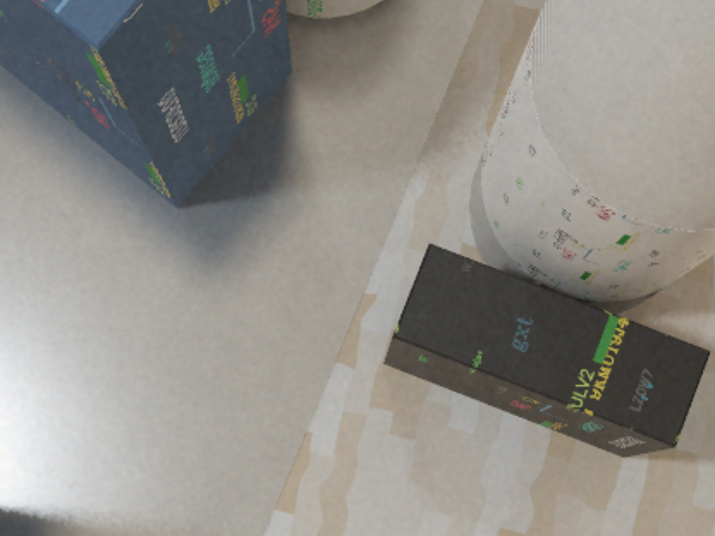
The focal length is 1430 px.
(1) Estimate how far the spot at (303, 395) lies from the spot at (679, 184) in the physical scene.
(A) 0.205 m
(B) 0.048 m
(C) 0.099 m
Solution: (A)
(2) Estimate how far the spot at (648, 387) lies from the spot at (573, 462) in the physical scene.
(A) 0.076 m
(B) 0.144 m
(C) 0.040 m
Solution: (A)
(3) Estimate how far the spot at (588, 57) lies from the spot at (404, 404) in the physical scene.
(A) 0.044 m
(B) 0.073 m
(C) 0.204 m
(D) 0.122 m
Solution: (C)
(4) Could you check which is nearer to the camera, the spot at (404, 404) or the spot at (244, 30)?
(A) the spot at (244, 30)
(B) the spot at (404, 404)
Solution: (A)
